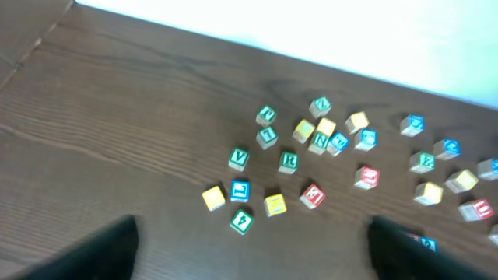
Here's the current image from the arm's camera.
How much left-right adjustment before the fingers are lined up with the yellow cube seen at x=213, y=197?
6.4 centimeters left, roughly.
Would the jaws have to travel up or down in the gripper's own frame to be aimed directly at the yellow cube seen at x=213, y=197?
Shift down.
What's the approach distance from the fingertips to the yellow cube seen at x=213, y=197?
Close to 27.4 centimeters.
